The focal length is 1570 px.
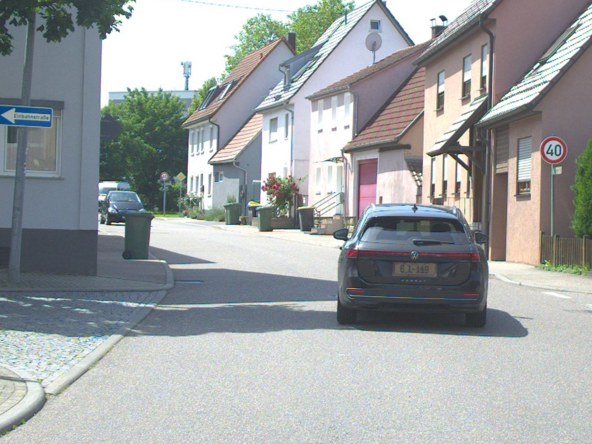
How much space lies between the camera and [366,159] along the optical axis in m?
61.9

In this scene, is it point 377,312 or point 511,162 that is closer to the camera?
point 377,312

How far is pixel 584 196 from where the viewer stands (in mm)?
34384

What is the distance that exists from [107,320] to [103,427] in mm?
8062

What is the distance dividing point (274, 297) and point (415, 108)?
116 ft

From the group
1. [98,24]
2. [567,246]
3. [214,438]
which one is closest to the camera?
[214,438]

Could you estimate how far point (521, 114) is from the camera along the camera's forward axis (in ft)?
118

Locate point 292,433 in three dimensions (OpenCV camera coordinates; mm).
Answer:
(-22, 1417, 10612)

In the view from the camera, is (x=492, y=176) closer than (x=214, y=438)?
No

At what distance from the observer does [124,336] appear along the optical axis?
17326 mm

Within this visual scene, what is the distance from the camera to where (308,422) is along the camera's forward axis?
1105 centimetres

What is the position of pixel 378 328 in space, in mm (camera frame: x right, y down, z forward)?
(974, 1258, 18670)

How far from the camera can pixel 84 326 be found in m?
18.3

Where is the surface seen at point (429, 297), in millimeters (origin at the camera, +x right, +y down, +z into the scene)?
(1492, 841, 17564)

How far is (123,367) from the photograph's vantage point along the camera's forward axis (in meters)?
14.7

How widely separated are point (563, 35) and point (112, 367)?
26.9 metres

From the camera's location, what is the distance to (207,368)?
14782 millimetres

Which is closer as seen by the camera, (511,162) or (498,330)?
(498,330)

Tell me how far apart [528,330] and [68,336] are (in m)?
5.51

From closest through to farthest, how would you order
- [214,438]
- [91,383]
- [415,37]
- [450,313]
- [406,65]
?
[214,438]
[91,383]
[450,313]
[406,65]
[415,37]

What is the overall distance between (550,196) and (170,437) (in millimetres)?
25265

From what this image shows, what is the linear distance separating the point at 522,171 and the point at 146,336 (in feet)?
69.5

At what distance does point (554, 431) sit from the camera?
420 inches
